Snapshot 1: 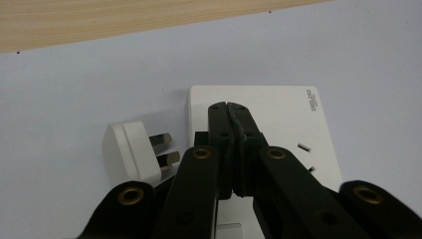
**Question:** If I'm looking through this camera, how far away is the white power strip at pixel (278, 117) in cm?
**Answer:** 13.0 cm

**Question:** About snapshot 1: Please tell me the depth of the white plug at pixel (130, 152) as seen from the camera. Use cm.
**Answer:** 10.1 cm

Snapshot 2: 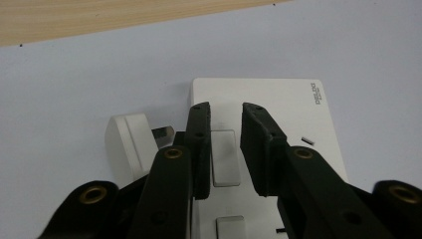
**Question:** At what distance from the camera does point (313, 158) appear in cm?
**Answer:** 6.9 cm

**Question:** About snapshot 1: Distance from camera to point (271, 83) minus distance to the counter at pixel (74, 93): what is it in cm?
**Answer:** 2.4 cm

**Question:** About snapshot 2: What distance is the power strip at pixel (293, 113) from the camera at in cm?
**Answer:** 12.9 cm

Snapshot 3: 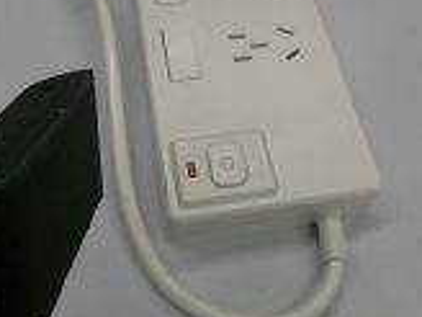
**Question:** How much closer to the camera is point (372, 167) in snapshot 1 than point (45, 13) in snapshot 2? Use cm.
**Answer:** 2.9 cm

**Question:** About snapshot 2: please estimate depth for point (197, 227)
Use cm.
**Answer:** 10.3 cm

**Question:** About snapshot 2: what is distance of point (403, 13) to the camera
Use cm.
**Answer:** 21.0 cm

